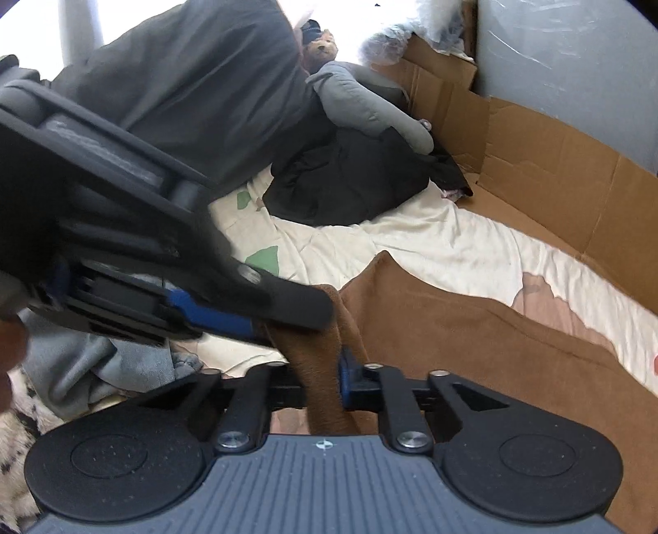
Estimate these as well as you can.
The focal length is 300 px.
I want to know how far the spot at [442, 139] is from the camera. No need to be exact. 24 inches
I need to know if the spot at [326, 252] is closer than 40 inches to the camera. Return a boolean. true
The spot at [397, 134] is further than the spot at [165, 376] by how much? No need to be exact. 8 inches
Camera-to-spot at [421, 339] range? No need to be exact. 13 inches
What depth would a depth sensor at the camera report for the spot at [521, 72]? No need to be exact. 15 inches
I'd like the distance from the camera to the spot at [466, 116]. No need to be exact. 21 inches
